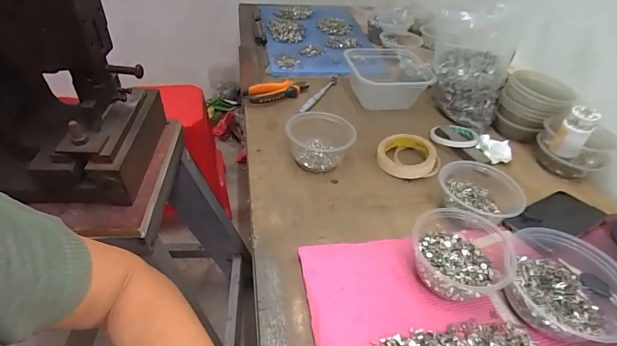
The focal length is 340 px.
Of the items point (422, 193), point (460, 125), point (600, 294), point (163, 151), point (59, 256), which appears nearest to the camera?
point (59, 256)

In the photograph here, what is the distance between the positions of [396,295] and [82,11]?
53.1 cm

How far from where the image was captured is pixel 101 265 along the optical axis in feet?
1.078

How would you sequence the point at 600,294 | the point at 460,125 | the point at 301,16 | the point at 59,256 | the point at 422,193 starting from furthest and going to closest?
the point at 301,16 → the point at 460,125 → the point at 422,193 → the point at 600,294 → the point at 59,256

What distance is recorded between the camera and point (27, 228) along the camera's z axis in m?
0.256

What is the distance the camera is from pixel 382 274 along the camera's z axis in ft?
1.414

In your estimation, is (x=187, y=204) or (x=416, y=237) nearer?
(x=416, y=237)

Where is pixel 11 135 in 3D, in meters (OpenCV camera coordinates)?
(-0.442, -0.056, 0.511)

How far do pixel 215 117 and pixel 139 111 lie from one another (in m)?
1.110

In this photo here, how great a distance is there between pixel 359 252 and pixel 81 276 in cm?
30.7

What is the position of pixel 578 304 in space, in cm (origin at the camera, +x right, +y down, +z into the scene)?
(32.1, 15.6, 40.8)

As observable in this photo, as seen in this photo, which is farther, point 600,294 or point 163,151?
point 163,151

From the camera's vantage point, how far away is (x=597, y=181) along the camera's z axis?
597mm

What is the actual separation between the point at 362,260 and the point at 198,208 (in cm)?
58.3

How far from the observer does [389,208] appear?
534 mm

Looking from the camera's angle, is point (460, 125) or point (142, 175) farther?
point (460, 125)

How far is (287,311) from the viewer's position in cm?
39.9

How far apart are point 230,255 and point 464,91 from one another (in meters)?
0.798

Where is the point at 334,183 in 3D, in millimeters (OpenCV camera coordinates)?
(42, 18, 562)

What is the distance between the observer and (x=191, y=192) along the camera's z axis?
85.8 centimetres

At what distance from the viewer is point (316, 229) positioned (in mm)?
489

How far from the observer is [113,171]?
494mm

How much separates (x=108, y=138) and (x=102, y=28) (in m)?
0.159
